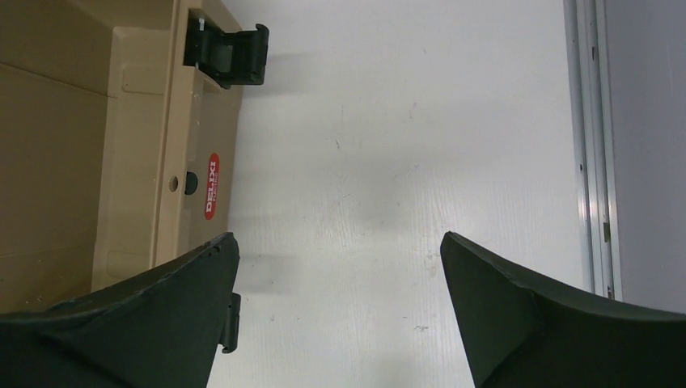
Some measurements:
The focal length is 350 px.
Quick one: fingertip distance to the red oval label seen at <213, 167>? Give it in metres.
0.303

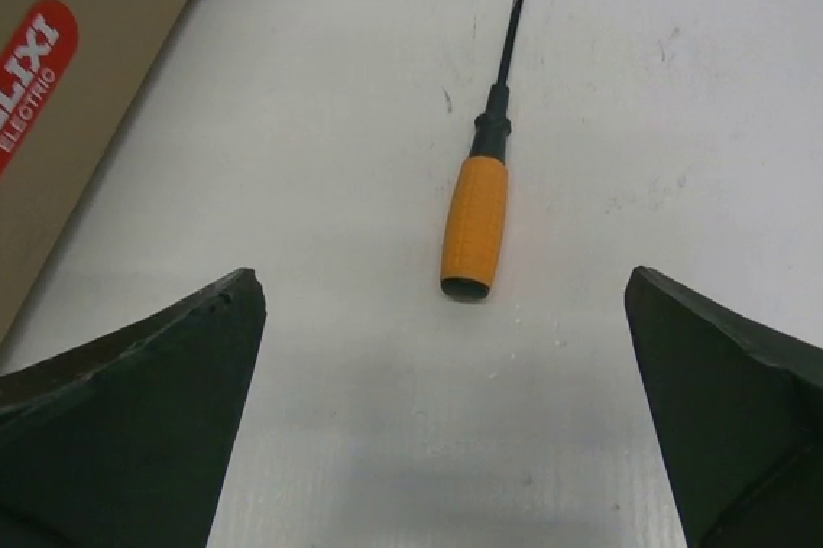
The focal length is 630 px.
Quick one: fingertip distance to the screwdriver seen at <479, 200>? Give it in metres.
0.091

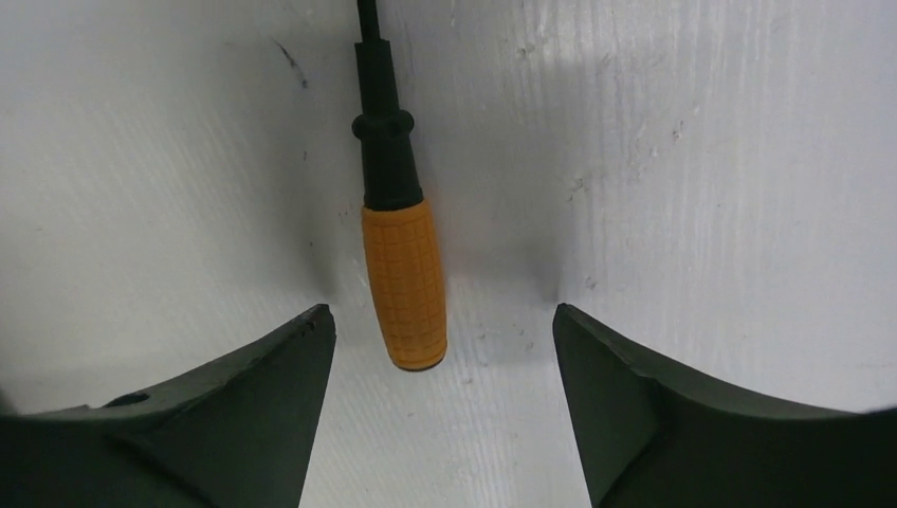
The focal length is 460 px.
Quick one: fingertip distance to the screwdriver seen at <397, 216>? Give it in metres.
0.042

